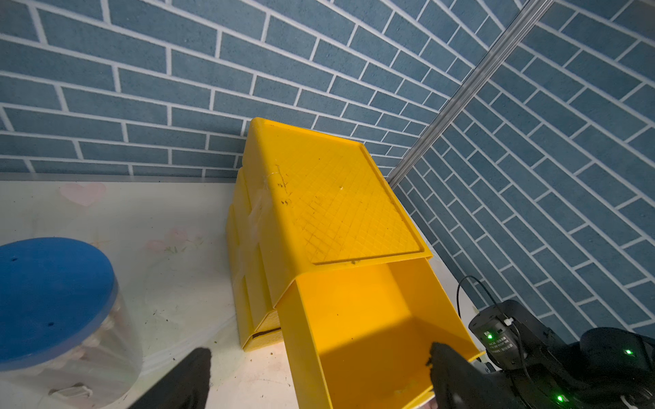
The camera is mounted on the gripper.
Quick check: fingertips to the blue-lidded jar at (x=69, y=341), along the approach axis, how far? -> 2.1 cm in the pointing direction.
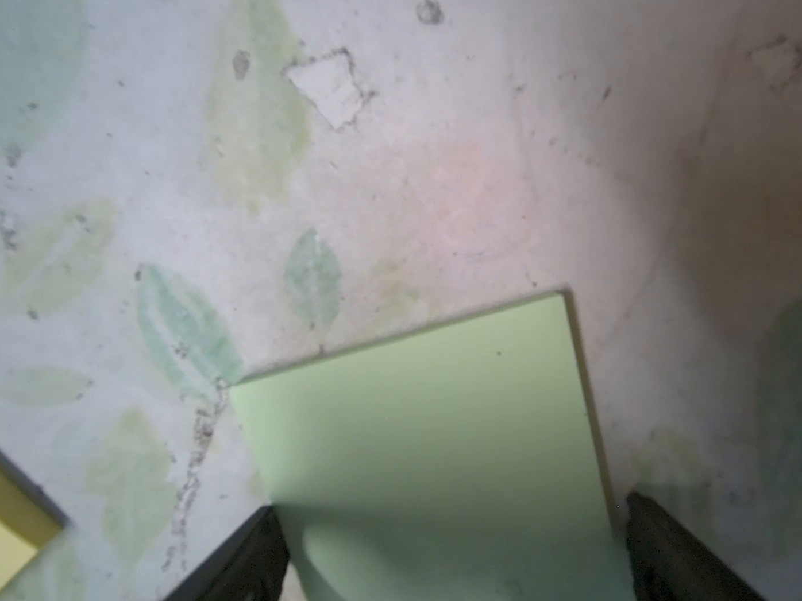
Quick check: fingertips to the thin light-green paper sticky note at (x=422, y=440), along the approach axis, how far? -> 0.7 cm in the pointing direction.
